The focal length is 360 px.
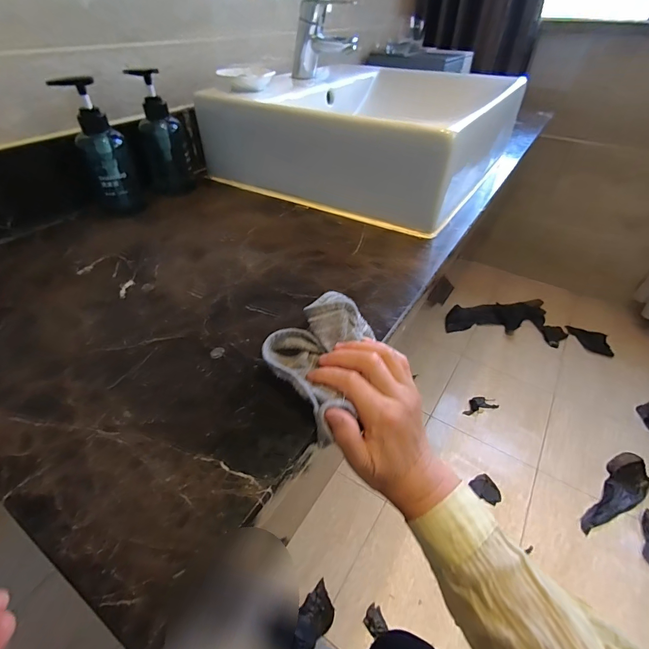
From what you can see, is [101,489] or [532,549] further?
[532,549]

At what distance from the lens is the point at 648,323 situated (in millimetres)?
1218

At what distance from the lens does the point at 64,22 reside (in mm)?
435

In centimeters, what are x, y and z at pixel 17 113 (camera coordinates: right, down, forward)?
(-37.2, -25.6, 44.1)

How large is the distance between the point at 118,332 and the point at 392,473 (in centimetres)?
27.3

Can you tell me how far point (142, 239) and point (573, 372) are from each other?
121.3 cm

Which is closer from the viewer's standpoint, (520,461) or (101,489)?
(101,489)

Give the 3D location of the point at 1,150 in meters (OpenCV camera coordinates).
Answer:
(-0.382, -0.205, 0.429)

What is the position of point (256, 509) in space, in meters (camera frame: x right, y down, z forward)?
(-0.042, 0.115, 0.226)

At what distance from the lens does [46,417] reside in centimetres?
26.8

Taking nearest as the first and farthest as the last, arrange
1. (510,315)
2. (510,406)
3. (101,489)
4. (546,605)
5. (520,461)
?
(101,489), (546,605), (520,461), (510,406), (510,315)

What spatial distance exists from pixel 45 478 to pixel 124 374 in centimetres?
8.9

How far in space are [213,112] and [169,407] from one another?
482 mm

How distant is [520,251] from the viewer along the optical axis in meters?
1.51

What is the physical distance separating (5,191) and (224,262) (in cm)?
28.3

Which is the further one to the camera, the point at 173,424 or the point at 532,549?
the point at 532,549

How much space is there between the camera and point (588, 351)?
117.6 centimetres

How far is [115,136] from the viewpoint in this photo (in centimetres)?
47.5

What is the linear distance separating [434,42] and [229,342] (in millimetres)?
1221

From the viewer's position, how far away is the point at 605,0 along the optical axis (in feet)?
3.61

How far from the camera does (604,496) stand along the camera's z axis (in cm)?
85.1

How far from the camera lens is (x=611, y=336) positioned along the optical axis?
1195 mm

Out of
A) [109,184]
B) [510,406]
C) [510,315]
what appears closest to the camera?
[109,184]
